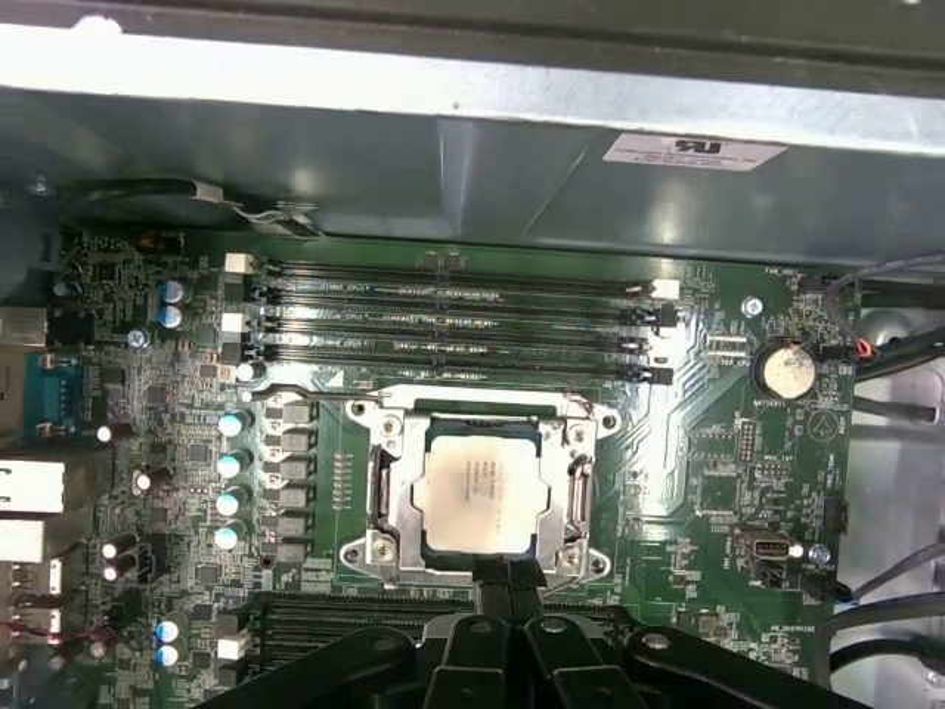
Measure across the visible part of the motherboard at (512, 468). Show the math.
True span: about 28.4 cm
Edges: (110, 468), (845, 468)
Apparent span = 845 - 110 = 735 px
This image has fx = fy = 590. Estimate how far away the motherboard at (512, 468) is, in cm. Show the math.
Distance from the camera = focal length * true span / apparent span = 590 * 28.4 / 735 = 22.8 cm
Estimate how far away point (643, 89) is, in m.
0.069
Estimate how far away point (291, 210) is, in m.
0.196
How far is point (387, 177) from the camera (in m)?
0.149
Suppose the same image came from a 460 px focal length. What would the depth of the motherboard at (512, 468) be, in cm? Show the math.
Distance from the camera = focal length * true span / apparent span = 460 * 28.4 / 735 = 17.8 cm
